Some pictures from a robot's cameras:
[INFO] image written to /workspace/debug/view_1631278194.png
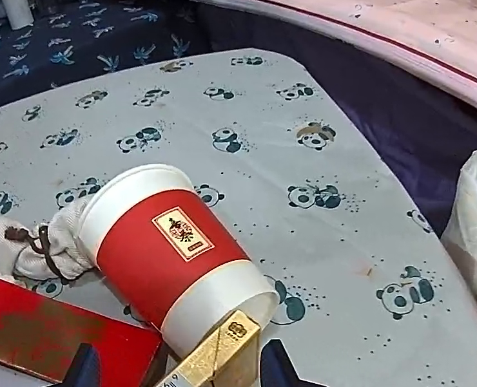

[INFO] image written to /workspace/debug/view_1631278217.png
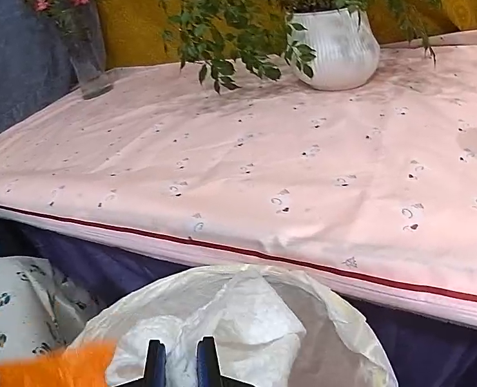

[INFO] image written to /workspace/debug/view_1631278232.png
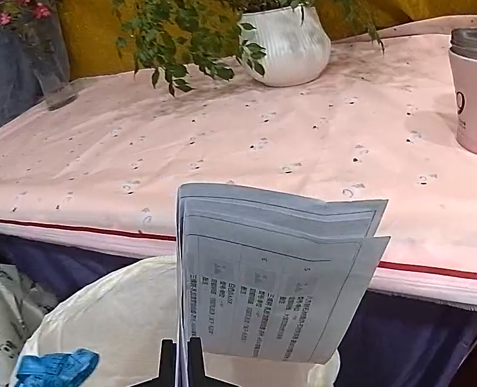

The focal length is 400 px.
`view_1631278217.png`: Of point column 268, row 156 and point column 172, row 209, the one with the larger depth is point column 268, row 156.
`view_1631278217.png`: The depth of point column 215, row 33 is 24.3 in.
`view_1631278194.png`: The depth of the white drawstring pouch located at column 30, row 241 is 8.1 in.
